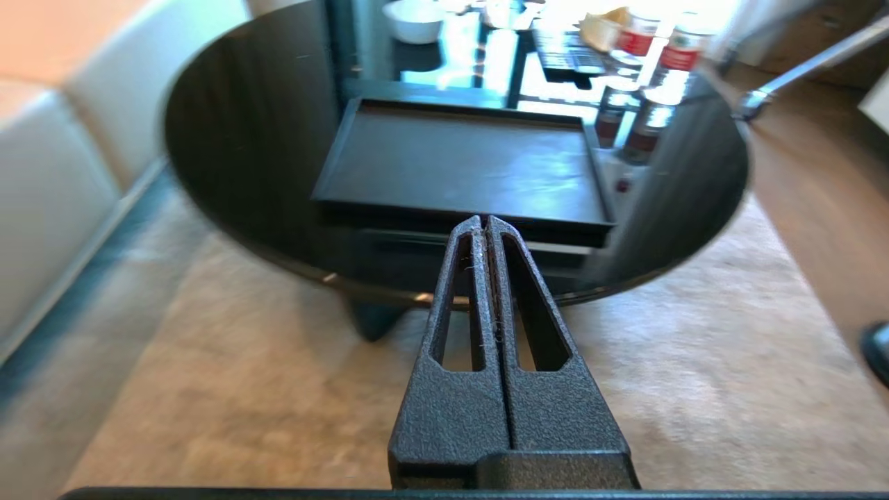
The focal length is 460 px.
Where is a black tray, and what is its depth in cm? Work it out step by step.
Position in the image: (433, 164)
Opposite edges: (327, 159), (600, 182)
Span in the image = sqrt((600 - 327)^2 + (182 - 159)^2) = 274 px
Real span ≈ 35.1 cm
Distance from the camera = focal length * real span / span in the image = 460 * 35.1 / 274 = 58.9 cm
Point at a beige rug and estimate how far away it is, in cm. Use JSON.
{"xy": [258, 405], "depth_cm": 82.1}
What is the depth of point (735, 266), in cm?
112.4
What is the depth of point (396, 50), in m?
0.83
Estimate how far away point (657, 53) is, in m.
0.75
